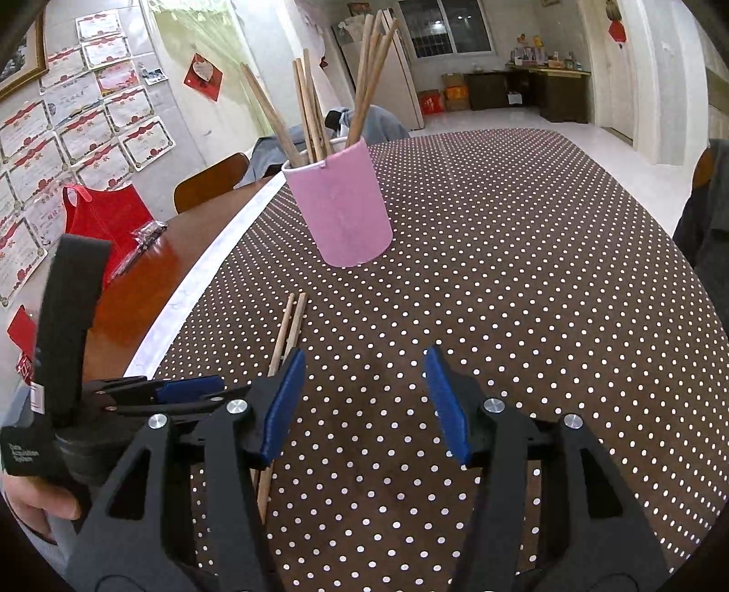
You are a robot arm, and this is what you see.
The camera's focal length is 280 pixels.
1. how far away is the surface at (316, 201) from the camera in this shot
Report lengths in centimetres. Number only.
23.7
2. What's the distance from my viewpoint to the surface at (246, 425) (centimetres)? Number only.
7.1
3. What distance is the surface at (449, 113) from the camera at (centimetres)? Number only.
358.8
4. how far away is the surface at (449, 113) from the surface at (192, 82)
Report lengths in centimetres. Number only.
362.0
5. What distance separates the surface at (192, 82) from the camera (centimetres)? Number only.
118.5
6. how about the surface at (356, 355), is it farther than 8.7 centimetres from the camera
Yes.
